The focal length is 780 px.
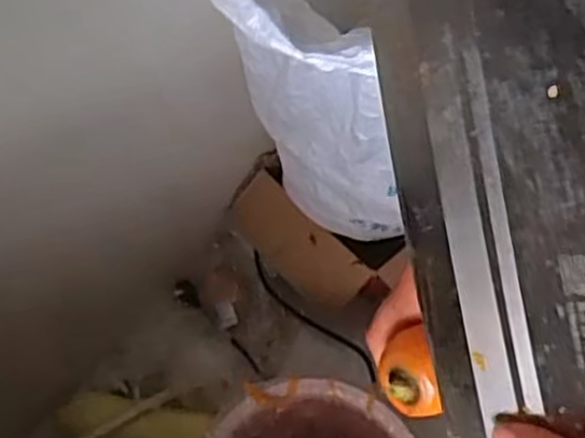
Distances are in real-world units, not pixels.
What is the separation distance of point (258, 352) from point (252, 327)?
43mm

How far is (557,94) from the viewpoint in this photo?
0.27 m

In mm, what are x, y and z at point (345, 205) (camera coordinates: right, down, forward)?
(68, -19, 1021)

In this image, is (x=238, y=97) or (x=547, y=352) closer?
(x=547, y=352)

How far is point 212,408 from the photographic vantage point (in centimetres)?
116.6

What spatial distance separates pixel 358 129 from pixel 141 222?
440mm

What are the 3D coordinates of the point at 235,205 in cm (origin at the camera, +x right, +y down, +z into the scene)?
(-9.1, -2.4, 124.2)

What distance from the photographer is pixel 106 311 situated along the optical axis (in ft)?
4.06

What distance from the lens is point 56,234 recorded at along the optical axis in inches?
43.18

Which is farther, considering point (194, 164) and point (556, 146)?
point (194, 164)

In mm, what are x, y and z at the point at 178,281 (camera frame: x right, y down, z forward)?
(-187, 100, 1289)

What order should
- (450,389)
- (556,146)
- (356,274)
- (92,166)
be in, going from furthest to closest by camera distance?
(356,274) → (92,166) → (450,389) → (556,146)

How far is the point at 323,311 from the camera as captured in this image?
4.011 feet

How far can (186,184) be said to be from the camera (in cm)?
120.5

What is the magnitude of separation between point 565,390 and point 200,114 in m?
0.88

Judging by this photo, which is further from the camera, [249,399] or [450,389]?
[249,399]

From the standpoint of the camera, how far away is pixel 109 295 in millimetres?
1226

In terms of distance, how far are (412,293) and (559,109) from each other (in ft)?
0.41

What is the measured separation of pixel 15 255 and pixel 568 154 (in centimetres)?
93.0

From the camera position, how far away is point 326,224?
1146 millimetres

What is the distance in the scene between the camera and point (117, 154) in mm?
1072

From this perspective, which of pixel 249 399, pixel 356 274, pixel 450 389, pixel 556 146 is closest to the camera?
pixel 556 146

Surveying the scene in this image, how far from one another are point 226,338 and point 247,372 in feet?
0.22
